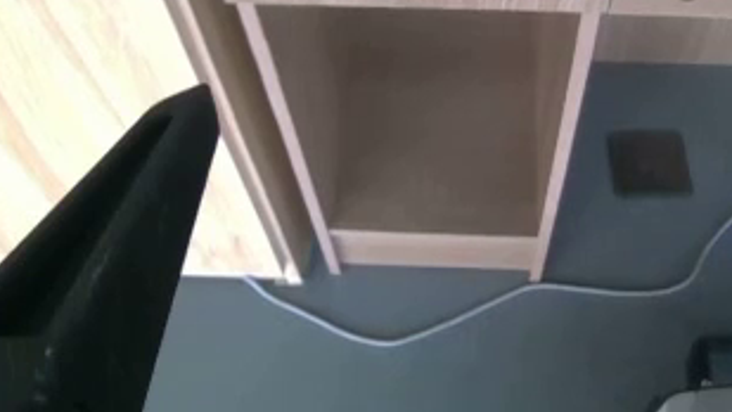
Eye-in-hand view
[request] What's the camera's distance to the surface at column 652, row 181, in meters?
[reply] Approximately 1.123 m
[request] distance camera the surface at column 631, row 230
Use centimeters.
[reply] Approximately 109.5 cm
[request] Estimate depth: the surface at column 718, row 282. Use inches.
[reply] Approximately 41.3 in
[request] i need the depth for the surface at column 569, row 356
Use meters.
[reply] Approximately 1.028 m
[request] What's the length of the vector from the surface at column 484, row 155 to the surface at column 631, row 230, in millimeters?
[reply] Approximately 252 mm
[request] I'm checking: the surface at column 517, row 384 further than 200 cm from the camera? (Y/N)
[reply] N
